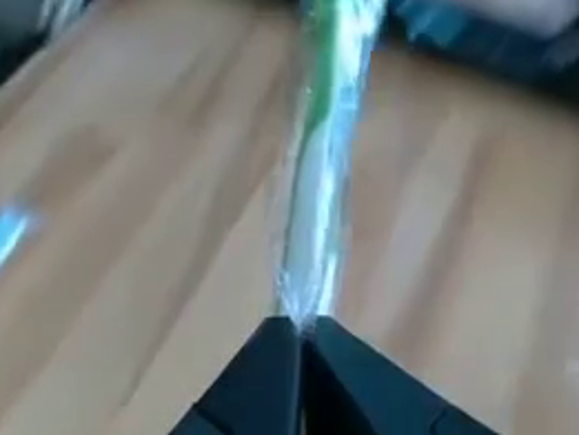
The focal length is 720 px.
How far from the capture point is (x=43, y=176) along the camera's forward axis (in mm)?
423

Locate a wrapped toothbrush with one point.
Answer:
(333,41)

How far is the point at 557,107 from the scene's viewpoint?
0.529 m

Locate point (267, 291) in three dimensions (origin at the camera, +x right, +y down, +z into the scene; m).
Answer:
(-0.013, 0.041, 0.397)

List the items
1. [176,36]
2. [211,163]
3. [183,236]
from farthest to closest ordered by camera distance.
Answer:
1. [176,36]
2. [211,163]
3. [183,236]

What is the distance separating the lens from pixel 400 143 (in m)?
0.485

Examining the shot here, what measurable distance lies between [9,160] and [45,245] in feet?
0.225

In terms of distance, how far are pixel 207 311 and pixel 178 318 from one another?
0.016 m

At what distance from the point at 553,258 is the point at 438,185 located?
0.268 ft

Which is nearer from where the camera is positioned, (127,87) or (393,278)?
(393,278)

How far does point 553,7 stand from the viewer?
1.832ft

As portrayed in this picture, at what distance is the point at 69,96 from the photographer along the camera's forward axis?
0.467m

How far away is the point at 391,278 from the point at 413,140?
0.114 m

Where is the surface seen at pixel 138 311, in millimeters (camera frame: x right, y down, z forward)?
(-80, 50, 376)

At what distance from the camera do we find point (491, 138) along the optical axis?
0.499 m

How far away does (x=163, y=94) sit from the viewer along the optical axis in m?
0.480

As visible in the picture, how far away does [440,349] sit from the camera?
15.42 inches
